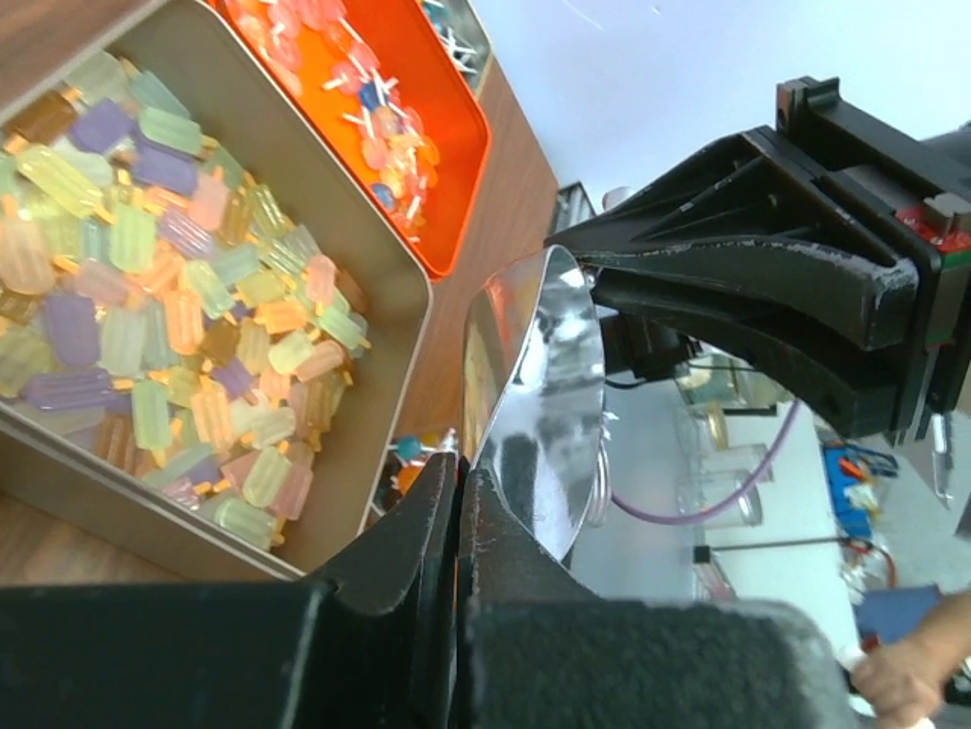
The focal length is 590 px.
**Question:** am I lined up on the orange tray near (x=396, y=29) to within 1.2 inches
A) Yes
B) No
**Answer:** B

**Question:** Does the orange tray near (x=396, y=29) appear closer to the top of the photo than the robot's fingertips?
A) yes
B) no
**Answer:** A

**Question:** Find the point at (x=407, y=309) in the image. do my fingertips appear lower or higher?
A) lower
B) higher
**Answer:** A

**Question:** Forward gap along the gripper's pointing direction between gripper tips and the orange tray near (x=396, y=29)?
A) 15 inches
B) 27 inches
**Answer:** A

